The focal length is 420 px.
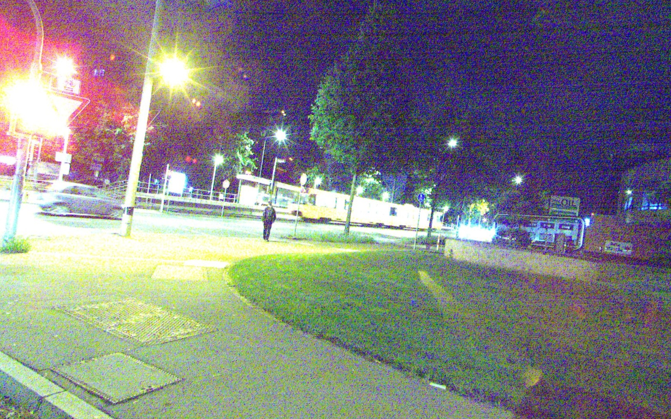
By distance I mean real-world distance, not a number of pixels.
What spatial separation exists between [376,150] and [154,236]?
46.0 ft

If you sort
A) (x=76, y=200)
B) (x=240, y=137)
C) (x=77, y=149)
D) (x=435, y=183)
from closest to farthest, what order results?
(x=76, y=200), (x=435, y=183), (x=77, y=149), (x=240, y=137)

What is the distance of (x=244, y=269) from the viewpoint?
8623 mm

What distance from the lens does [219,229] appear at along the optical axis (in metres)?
22.4

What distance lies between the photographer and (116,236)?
1331 cm

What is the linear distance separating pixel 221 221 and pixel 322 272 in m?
21.9

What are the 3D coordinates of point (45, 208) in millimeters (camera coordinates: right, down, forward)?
(-11877, -49, 17245)

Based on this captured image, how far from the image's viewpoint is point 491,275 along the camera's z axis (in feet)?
22.3

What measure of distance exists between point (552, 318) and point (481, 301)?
90 cm

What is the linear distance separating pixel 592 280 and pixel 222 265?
7261mm

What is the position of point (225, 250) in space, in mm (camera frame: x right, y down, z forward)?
(-3291, 1169, 12473)

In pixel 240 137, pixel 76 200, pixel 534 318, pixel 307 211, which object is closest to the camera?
pixel 534 318

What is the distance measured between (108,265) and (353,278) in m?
4.69

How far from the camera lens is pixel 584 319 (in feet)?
17.4

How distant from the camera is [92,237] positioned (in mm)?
12488

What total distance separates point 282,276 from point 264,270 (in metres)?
0.97

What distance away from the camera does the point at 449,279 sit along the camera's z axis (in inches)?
263

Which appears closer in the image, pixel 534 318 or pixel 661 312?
pixel 534 318

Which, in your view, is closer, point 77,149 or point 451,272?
point 451,272

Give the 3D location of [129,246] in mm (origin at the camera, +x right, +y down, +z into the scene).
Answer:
(-5482, 933, 11111)

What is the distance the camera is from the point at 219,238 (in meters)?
17.2

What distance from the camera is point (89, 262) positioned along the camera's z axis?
7.99 meters

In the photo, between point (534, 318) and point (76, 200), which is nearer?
point (534, 318)
